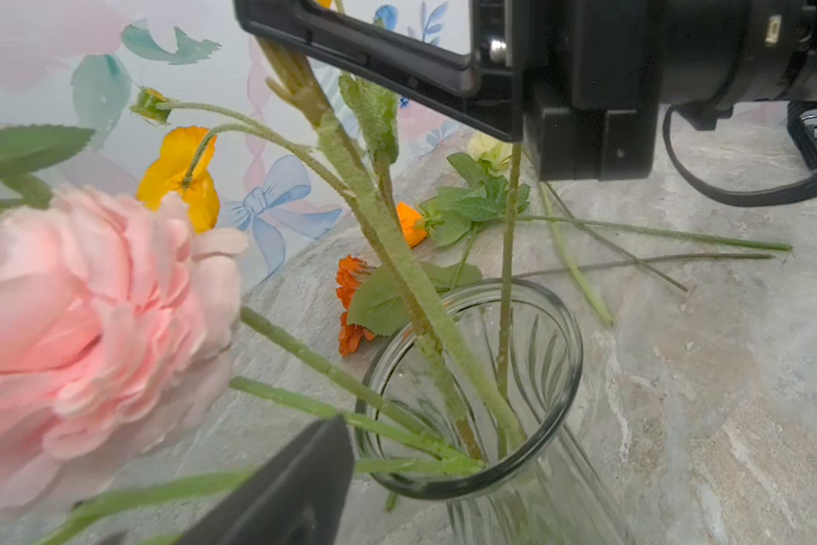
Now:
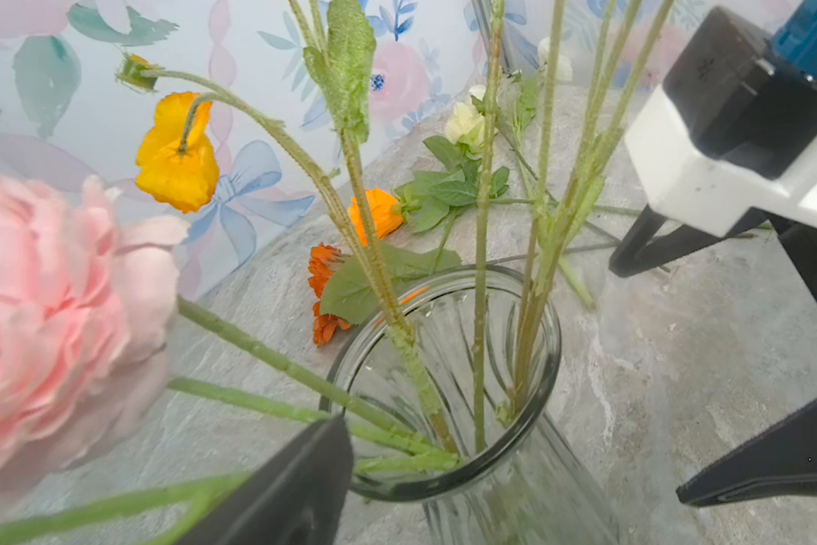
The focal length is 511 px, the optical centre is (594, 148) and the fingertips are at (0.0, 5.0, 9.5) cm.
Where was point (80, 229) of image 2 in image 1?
[164, 239]
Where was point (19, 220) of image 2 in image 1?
[115, 230]
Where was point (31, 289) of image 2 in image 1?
[125, 290]
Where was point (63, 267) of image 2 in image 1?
[152, 271]
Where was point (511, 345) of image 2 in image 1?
[534, 357]
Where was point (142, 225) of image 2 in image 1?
[210, 236]
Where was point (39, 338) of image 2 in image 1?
[135, 333]
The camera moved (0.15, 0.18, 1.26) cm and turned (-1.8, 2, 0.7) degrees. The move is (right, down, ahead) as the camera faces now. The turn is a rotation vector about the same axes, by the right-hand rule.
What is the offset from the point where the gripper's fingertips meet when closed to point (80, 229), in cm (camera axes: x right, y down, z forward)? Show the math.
Match in image 1: (164, 239)
Lens distortion: small
Without the rotation = (164, 239) rotated by (1.8, -2, -0.7) degrees = (136, 231)
Disparity in x = 136 - 80 = 56 px
Pixels from centre = 136 - 594 = -458 px
Depth = (focal length * move right - pixels from centre * move ahead) / disparity = (511 * 0.15 - (-458) * 1.26) / 56 = (76.65 - (-577.08)) / 56 = 653.73 / 56 = 11.7 cm
Right of the camera ~ -11.8 cm
Down from the camera ~ 1.7 cm
From the fingertips = (right, down, depth) - fingertips = (-11.8, 1.7, 11.7) - (0.0, 5.0, 9.5) = (-11.8, -3.3, 2.2) cm
Would closing now pinch that exact spot? no
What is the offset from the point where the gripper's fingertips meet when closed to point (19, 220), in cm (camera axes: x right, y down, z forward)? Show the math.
Match in image 1: (115, 230)
Lens distortion: small
Without the rotation = (115, 230) rotated by (1.8, -2, -0.7) degrees = (84, 222)
Disparity in x = 84 - 19 = 65 px
Pixels from centre = 84 - 594 = -510 px
Depth = (focal length * move right - pixels from centre * move ahead) / disparity = (511 * 0.15 - (-510) * 1.26) / 65 = (76.65 - (-642.6)) / 65 = 719.25 / 65 = 11.1 cm
Right of the camera ~ -12.5 cm
Down from the camera ~ 1.4 cm
From the fingertips = (right, down, depth) - fingertips = (-12.5, 1.4, 11.1) - (0.0, 5.0, 9.5) = (-12.5, -3.6, 1.6) cm
Would closing now pinch that exact spot? no
